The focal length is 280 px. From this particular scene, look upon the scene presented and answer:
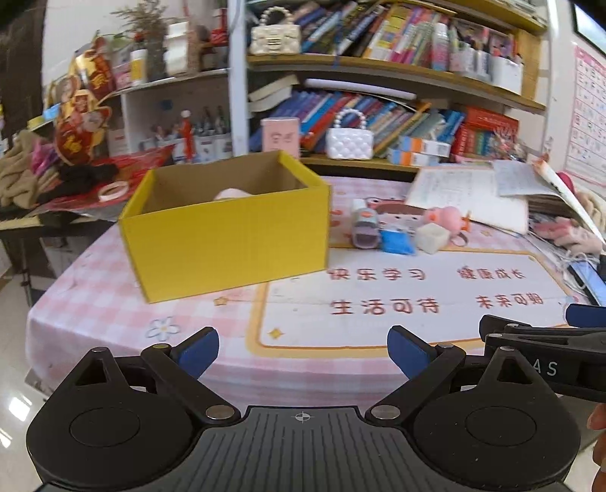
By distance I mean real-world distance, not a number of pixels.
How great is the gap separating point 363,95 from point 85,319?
2.770ft

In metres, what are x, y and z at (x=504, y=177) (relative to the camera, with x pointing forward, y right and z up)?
(0.558, 0.503, 0.212)

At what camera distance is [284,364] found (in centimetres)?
26.3

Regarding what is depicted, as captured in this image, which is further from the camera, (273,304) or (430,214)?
(430,214)

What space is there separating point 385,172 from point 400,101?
0.229m

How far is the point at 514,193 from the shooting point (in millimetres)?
507

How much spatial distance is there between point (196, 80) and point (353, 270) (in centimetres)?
91.1

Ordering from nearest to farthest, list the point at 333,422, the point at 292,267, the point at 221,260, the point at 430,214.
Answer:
the point at 333,422 → the point at 221,260 → the point at 292,267 → the point at 430,214

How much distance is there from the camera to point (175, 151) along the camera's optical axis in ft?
2.536

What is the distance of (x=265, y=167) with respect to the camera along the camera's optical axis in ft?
1.629

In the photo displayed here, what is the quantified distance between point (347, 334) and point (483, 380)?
23.7 cm

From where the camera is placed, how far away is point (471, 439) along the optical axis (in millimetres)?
44

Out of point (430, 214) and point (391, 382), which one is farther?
point (430, 214)

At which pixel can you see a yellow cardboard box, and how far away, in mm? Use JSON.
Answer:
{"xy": [227, 234], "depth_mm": 311}

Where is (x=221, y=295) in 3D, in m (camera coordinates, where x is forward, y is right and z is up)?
(0.345, -0.104, -0.043)

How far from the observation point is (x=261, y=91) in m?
0.690

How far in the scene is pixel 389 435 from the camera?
0.051 meters

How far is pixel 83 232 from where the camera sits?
522 millimetres
